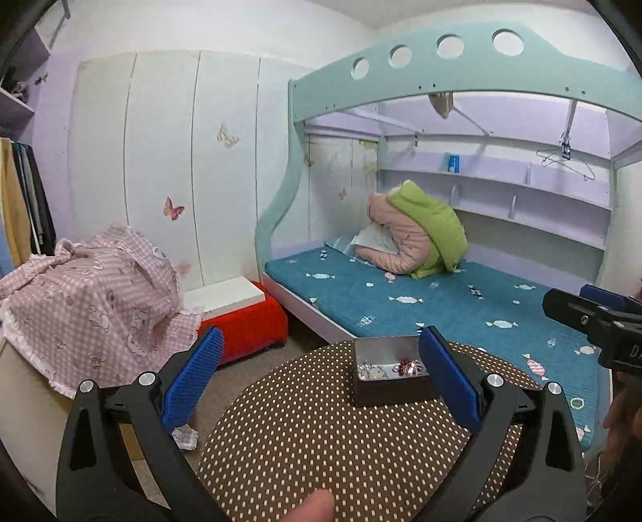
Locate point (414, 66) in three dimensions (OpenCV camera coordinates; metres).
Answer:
(0.366, -0.750, 0.696)

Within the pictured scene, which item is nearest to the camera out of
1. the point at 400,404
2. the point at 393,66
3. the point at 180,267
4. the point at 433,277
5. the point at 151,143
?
the point at 400,404

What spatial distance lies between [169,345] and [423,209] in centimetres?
155.7

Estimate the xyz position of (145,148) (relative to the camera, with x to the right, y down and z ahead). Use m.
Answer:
(-0.926, -0.578, 0.959)

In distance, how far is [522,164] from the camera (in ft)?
3.63

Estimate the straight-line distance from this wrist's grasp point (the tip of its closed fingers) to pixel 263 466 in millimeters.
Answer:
257

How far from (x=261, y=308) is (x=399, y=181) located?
147.5 centimetres

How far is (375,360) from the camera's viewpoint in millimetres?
400

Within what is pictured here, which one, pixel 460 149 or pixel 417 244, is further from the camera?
pixel 460 149

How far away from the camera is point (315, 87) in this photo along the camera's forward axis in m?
1.16

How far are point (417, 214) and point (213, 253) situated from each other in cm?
123.9

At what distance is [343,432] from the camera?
279mm

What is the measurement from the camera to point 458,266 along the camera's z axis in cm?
151.3

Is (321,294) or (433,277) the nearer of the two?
(321,294)

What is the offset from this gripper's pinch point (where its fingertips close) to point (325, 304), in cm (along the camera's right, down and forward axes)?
(2.0, 18.4, 101.7)

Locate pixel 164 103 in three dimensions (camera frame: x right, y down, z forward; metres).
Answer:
(-0.847, -0.836, 0.933)

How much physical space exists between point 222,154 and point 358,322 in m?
1.16

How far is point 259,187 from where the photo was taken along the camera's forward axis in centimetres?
145.0

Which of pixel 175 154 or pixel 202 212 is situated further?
pixel 202 212

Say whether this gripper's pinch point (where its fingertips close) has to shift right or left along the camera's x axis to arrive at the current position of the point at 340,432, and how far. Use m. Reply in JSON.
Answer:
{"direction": "right", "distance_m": 0.026}

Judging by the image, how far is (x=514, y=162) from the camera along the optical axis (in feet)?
3.79

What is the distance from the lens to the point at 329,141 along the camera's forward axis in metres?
1.66

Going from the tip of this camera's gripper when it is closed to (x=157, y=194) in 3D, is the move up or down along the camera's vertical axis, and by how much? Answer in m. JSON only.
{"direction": "up", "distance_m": 0.380}

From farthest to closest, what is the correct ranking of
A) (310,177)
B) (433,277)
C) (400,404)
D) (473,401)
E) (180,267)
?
1. (310,177)
2. (433,277)
3. (180,267)
4. (400,404)
5. (473,401)

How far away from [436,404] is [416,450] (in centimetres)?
9.3

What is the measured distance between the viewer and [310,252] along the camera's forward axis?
176.3cm

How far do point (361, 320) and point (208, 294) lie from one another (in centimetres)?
87.0
